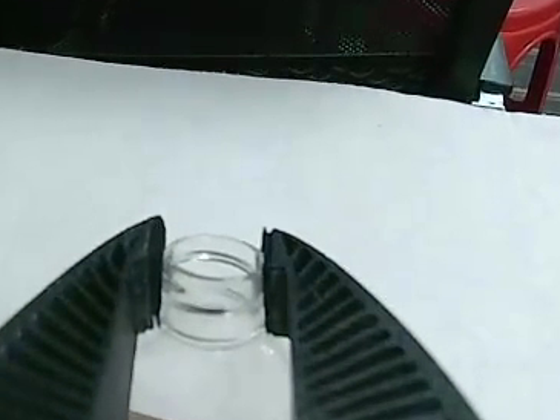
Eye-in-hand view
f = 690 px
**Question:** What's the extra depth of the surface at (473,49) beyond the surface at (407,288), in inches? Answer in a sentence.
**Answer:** Relative to the camera, the surface at (473,49) is deeper than the surface at (407,288) by 10.2 inches.

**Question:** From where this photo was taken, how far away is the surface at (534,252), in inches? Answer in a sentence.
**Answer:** The z-distance from the camera to the surface at (534,252) is 11.9 inches.

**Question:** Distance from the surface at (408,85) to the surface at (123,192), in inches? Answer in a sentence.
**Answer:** The surface at (123,192) and the surface at (408,85) are 13.1 inches apart.

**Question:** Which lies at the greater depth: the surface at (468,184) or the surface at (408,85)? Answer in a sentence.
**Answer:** Checking the surface at (468,184) against the surface at (408,85), the farther from the camera turns out to be the surface at (408,85).

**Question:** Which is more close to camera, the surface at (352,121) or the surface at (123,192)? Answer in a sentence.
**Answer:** Measured from the camera, the closer of the surface at (352,121) and the surface at (123,192) is the surface at (123,192).

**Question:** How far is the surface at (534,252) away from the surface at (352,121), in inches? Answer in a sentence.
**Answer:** The estimated distance from the surface at (352,121) to the surface at (534,252) is 4.3 inches.

